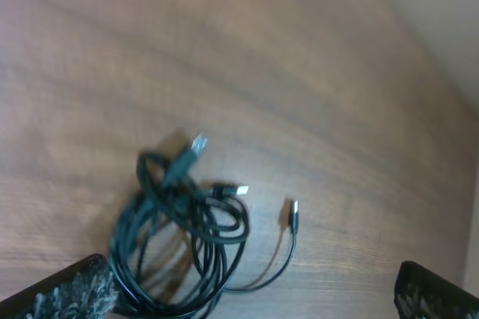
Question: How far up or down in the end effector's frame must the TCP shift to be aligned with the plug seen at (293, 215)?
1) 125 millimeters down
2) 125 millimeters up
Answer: 1

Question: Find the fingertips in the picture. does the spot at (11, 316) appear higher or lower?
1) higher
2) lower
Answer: 2

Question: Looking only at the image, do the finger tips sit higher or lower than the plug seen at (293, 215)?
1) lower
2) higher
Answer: 1

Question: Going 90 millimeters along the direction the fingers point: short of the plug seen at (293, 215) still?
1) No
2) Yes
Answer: 2

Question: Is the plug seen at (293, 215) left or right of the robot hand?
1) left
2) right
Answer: 2

